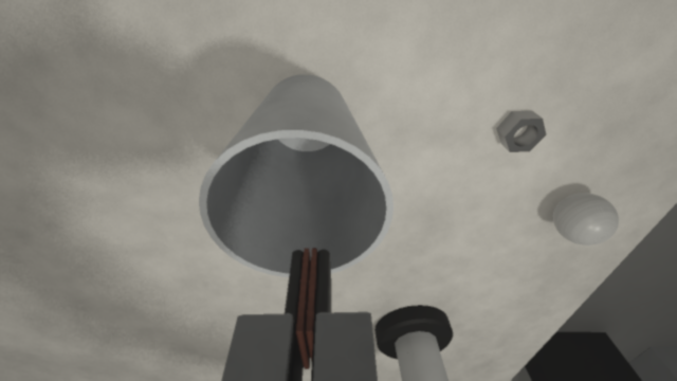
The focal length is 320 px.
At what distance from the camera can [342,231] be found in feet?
0.56

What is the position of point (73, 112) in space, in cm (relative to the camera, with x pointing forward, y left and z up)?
(20.9, 17.4, 5.1)

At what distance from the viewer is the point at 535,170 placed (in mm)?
257

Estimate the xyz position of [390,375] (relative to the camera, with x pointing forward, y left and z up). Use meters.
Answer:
(0.463, -0.076, -0.268)

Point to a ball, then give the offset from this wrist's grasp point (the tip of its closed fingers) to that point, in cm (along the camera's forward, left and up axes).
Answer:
(585, 218), offset (13.5, -19.8, 0.5)

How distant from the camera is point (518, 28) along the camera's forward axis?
0.630 feet

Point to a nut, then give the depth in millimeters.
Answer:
[526, 135], 231 millimeters

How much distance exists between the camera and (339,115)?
0.14m

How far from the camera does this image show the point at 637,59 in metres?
0.21

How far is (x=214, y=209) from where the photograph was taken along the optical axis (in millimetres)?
138

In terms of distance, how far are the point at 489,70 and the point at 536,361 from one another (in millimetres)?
1917

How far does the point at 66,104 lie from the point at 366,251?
214mm

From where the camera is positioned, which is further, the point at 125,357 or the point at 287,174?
the point at 125,357

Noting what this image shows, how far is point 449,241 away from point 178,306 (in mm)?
288

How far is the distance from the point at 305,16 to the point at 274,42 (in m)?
0.02

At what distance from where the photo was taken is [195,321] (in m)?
0.36

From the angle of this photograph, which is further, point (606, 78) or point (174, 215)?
point (174, 215)

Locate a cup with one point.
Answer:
(297,183)

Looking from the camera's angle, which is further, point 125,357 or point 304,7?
point 125,357

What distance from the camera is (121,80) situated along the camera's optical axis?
199 mm
